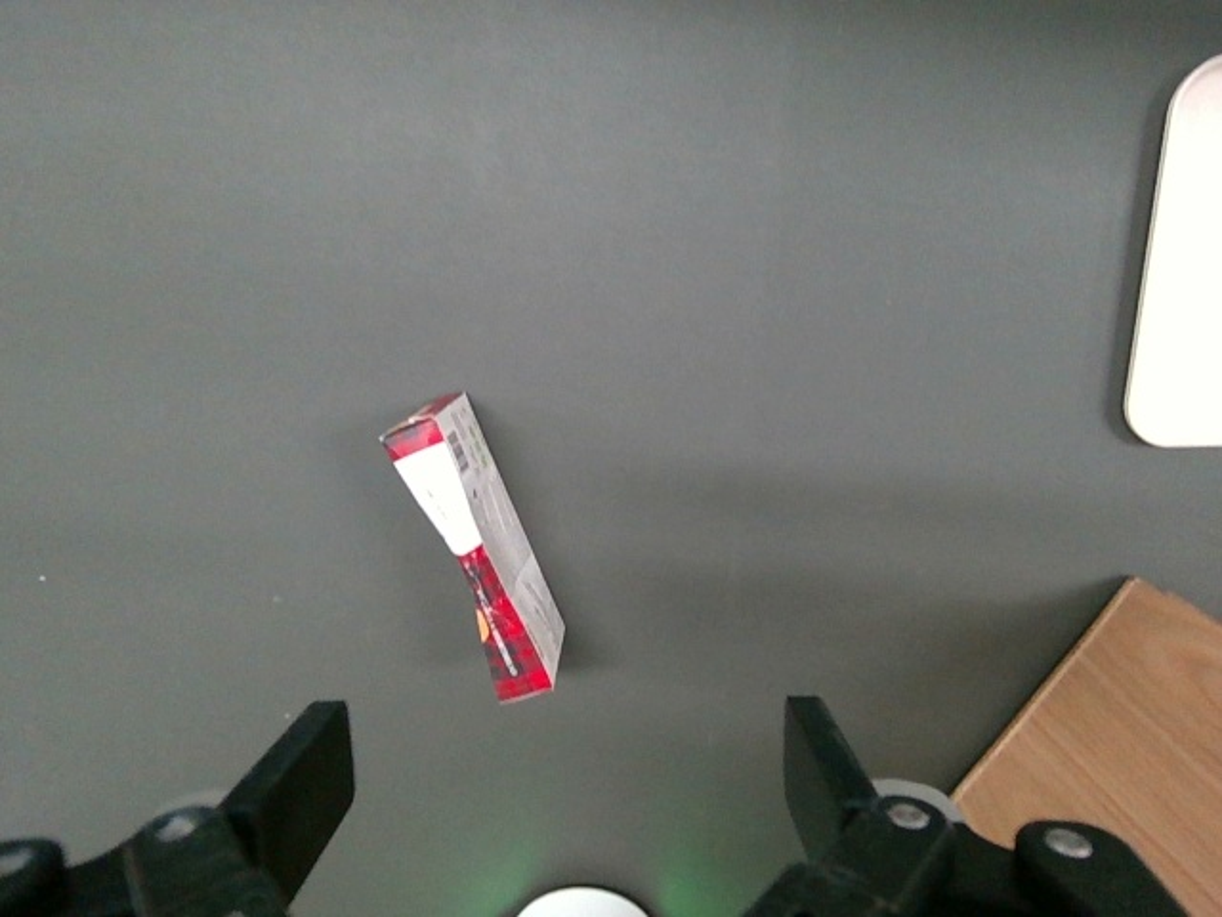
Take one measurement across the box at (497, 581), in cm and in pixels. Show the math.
True size: about 21.9 cm
Opposite edges: (420, 410), (547, 690)
Size in pixels = sqrt((547 - 420)^2 + (690 - 410)^2) = 307 px
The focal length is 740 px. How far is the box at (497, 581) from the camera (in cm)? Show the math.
Depth = focal length * true size / size in pixels = 740 * 21.9 / 307 = 52.8 cm
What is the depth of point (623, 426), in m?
0.579
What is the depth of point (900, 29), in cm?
50.0
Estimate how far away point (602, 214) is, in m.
0.539
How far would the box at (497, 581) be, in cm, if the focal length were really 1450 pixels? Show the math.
Depth = focal length * true size / size in pixels = 1450 * 21.9 / 307 = 103.4 cm
